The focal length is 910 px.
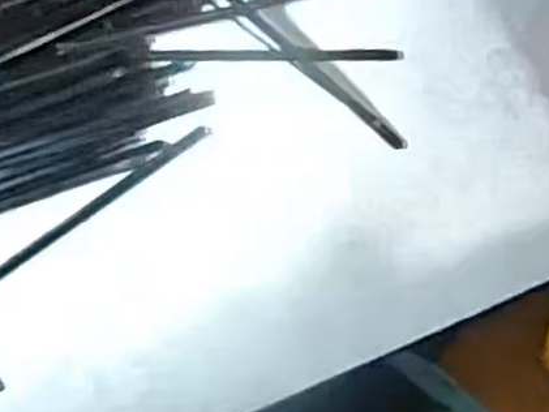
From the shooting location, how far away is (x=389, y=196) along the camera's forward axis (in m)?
0.345

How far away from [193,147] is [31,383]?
0.105 m

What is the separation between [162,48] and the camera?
1.094 ft

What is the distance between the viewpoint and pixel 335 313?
13.51 inches

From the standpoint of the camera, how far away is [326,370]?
34.2 cm

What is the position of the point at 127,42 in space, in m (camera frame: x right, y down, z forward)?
(-0.054, -0.059, 0.330)

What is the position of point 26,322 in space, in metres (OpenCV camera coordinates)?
(-0.090, 0.042, 0.326)

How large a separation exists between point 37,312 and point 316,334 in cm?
10.3

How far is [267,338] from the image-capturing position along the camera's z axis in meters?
0.341

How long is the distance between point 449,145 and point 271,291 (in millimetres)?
86

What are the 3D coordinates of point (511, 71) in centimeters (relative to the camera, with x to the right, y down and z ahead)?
(8.9, -5.1, 35.5)

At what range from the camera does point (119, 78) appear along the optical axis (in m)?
0.330

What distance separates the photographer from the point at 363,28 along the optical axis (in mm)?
348

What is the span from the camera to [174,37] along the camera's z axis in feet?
1.095

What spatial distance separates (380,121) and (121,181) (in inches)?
3.87

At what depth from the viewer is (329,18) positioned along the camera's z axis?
1.136 ft

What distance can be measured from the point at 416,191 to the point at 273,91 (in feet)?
0.213

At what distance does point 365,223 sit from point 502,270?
0.054 meters
